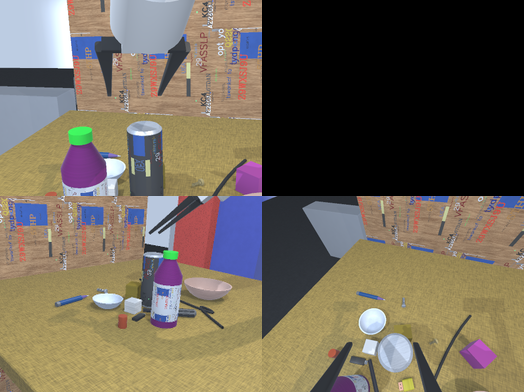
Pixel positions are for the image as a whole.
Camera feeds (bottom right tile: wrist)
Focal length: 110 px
Find the distance between the bolt @ (434, 341) and the camera. -> About 288 mm
Find the distance between pixel (373, 331) and the camera. -> About 310 mm
Find the distance between the can @ (395, 353) and the camera. -> About 166 mm
Find the distance between the cube @ (370, 347) and the camera. -> About 268 mm
Find the distance between the plug @ (406, 384) and the camera. -> About 241 mm
Find the distance between the block @ (403, 330) and the camera. -> About 270 mm
From this vantage point, how far off is the bowl @ (372, 321)? -> About 331 mm
Let me know the depth of pixel (308, 252). -> About 1611 mm
